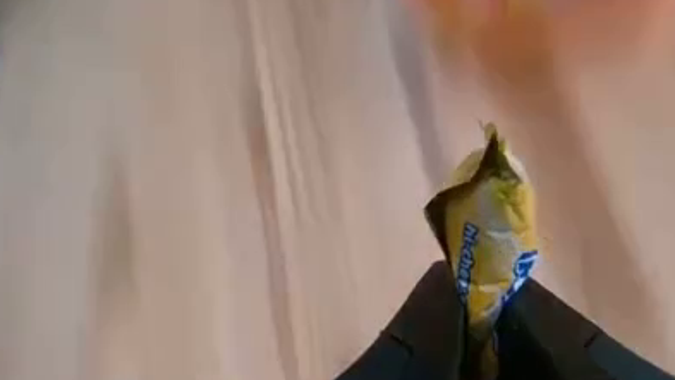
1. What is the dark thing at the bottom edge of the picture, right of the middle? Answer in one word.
Gripper
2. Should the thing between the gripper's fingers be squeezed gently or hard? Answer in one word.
Gently
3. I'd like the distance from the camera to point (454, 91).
about 294 millimeters
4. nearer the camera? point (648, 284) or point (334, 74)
point (648, 284)
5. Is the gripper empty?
No, it is holding a small wrapped item.
